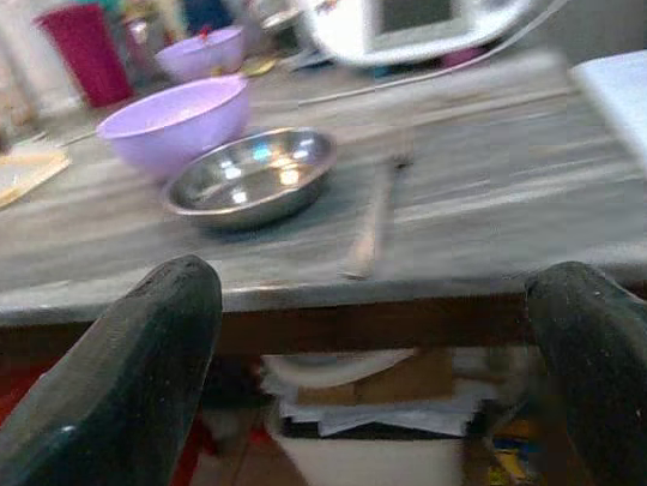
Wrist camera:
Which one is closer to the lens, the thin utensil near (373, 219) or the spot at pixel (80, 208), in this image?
thin utensil near (373, 219)
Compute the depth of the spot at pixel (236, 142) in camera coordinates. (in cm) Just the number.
39.5
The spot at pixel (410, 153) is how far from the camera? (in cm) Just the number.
38.7
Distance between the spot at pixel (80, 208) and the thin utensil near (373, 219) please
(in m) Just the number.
0.307
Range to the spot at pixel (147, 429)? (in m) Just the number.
0.066
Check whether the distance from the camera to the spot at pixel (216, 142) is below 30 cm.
no
